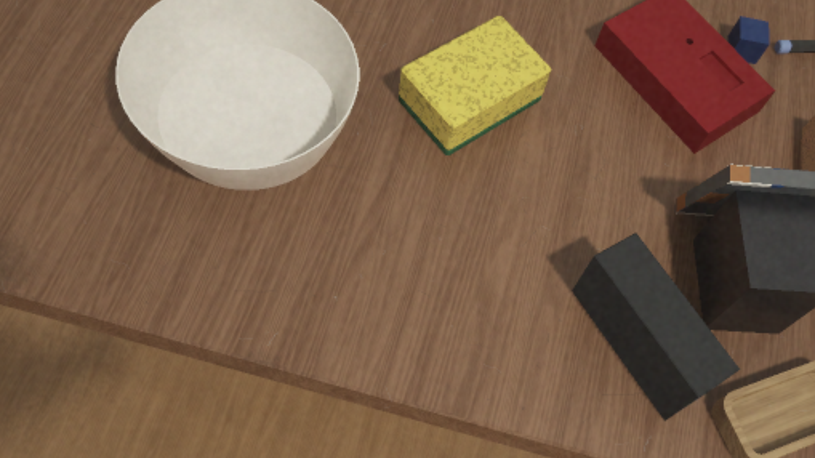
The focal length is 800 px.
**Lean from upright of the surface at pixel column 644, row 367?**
0 deg

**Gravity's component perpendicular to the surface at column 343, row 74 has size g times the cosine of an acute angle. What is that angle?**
72 deg

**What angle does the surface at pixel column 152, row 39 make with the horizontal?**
74 deg

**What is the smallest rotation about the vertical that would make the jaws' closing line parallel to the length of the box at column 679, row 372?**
56 deg

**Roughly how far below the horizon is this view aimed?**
62 deg

